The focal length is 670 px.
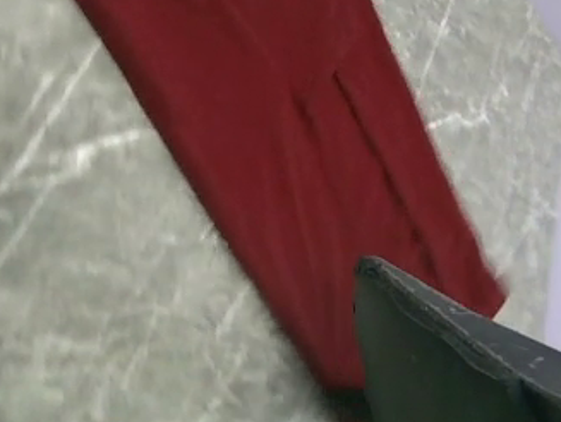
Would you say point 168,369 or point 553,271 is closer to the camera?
point 168,369

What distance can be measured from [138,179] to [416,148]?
12.14 inches

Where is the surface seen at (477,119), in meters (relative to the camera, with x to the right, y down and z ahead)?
(0.205, -0.097, 0.737)

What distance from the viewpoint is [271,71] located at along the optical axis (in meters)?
0.458

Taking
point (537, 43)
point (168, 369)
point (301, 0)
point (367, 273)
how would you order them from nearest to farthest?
1. point (367, 273)
2. point (168, 369)
3. point (301, 0)
4. point (537, 43)

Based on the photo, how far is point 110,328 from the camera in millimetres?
362

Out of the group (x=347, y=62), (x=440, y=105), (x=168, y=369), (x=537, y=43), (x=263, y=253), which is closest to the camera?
(x=168, y=369)

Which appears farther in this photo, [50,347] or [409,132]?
[409,132]

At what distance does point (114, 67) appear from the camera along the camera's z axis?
14.28 inches

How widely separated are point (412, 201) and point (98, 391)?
34.8 cm

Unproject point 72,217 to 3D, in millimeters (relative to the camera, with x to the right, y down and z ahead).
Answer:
(-109, 3, 343)

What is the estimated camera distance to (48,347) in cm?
33.2

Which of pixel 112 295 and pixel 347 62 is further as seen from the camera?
pixel 347 62

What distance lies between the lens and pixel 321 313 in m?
0.507

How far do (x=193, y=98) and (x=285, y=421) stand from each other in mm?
239

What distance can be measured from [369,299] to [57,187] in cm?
23.7

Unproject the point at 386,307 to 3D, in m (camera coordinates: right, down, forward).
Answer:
(0.019, 0.018, 0.130)

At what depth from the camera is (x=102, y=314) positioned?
35.8cm

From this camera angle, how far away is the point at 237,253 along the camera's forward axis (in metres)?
0.437

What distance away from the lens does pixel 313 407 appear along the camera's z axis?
0.508 metres

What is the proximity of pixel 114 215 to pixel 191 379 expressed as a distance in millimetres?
117

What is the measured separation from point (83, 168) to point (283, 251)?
169 mm

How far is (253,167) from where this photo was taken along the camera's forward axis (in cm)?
44.1
